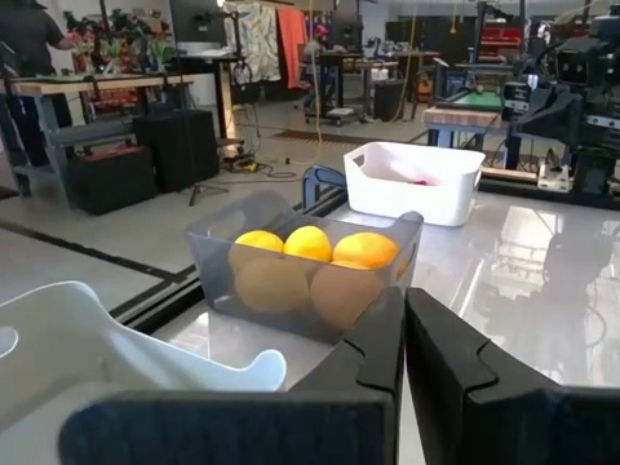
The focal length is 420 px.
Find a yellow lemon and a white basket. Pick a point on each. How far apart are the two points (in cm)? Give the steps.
Yellow lemon: pixel (306, 244), depth: about 41.9 cm
White basket: pixel (386, 165), depth: about 72.2 cm
Difference across the image: about 15.9 cm
Depth difference = 72.2 - 41.9 = 30.3 cm
Straight-line distance = sqrt(difference across the image^2 + depth difference^2) = sqrt(15.9^2 + 30.3^2) = 34.2 cm
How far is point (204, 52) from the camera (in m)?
3.734
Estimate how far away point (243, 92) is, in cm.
485.7
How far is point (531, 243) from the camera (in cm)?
54.7
